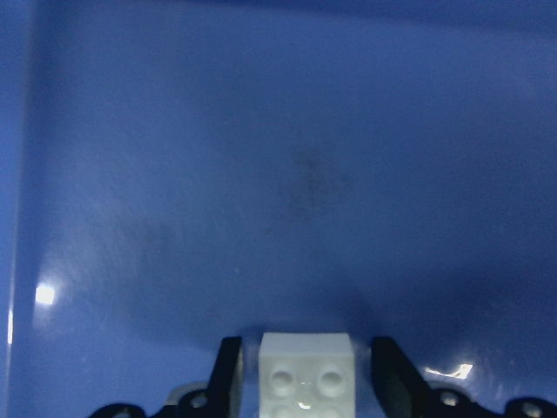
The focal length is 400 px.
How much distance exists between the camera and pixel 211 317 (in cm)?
16.1

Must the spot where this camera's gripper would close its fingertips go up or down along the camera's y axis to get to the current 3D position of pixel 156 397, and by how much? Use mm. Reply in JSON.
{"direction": "down", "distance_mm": 19}

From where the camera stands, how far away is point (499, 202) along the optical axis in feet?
0.491

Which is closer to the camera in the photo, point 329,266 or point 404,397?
point 404,397

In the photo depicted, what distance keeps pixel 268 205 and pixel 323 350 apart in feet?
0.186

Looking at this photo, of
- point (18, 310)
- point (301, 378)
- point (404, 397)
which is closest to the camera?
point (404, 397)

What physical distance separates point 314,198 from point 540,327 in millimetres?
99

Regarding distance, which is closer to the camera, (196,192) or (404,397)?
(404,397)

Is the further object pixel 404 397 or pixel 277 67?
pixel 277 67

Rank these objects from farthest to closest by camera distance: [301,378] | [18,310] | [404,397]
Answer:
[18,310] → [301,378] → [404,397]

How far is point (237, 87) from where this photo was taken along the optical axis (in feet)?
0.500

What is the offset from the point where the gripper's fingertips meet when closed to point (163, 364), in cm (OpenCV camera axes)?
(-6.0, 0.5, 0.4)

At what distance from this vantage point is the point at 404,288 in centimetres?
15.5

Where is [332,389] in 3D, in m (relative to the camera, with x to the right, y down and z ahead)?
(0.018, 0.063, 0.142)

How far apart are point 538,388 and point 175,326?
0.472 ft

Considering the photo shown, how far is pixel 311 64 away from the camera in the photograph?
0.492 feet

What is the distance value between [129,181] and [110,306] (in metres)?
0.051

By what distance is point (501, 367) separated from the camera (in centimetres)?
15.6

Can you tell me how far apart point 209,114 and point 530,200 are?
0.124 meters

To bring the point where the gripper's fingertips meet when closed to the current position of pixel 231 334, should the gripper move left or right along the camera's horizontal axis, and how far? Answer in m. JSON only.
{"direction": "left", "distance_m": 0.032}

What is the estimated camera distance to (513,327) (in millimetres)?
154

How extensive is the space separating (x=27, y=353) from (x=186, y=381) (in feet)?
0.221

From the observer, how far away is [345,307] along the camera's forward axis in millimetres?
157

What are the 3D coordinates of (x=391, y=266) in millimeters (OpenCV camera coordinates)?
(42, 21, 155)

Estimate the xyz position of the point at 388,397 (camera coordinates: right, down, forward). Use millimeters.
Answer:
(38, 65, 140)

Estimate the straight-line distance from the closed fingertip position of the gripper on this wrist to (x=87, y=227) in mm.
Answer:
103

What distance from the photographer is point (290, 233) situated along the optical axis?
156mm
